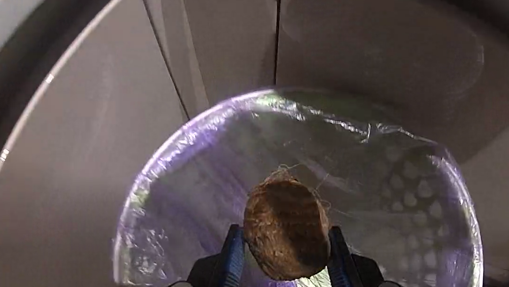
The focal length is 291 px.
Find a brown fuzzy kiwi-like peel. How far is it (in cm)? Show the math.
Position in the image: (286, 230)
Edges: (261, 181), (312, 275)
Apparent size = sqrt((312 - 261)^2 + (275 - 181)^2) = 107 px
Real size ≈ 4.1 cm
Distance from the camera = focal length * real size / apparent size = 291 * 4.1 / 107 = 11.2 cm
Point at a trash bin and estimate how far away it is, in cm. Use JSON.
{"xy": [453, 219], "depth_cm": 19.8}
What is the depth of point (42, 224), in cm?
11.8
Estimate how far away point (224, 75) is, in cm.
26.5
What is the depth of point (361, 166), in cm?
23.8
